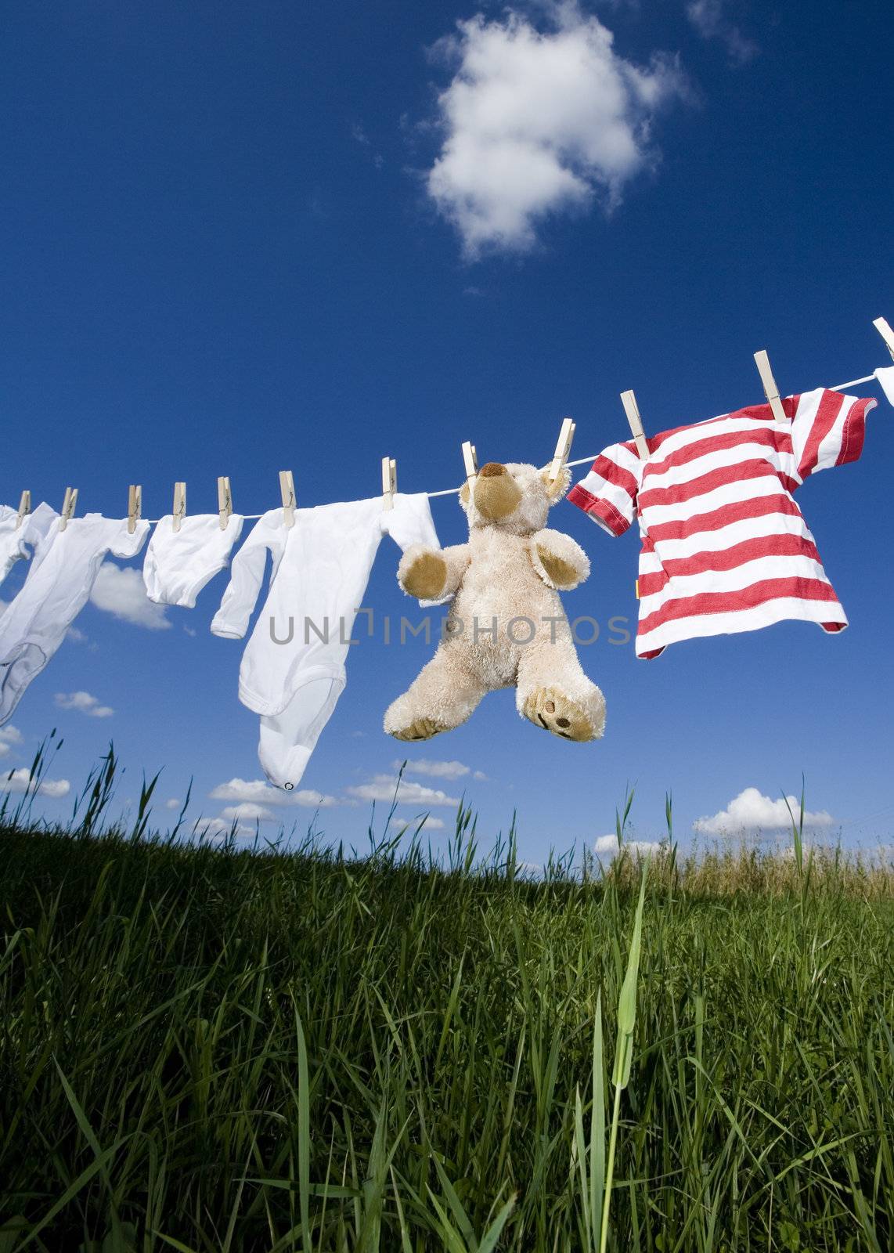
| the white baby onesie seen at <307, 615> → the teddy bear seen at <502, 612> length (cm) | 35.1 |
| farther from viewpoint the point at <333, 988> vs the point at <498, 614> | point at <498, 614> |
| the teddy bear seen at <502, 612> depth (from camera) (cm) | 113.3 |
| nearer to lens (the white baby onesie seen at <307, 615> / the point at <804, 444>) | point at <804, 444> |
| the hanging laundry seen at <726, 517> compared to the point at <344, 588>, nearer | hanging laundry seen at <726, 517> |
